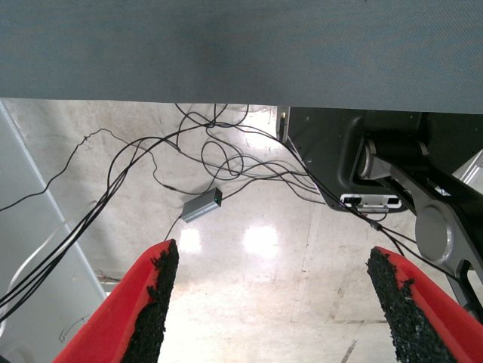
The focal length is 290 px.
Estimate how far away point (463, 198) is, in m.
0.522
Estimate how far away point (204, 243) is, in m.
1.678
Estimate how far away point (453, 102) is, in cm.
19.5
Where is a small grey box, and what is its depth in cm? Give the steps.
Pixel: (201, 204)
Endpoints: (180, 215), (222, 194)
Size in pixels = sqrt((222 - 180)**2 + (215 - 194)**2) = 47 px
Real size ~ 22.2 cm
Depth = focal length * real size / size in pixels = 290 * 22.2 / 47 = 137.0 cm
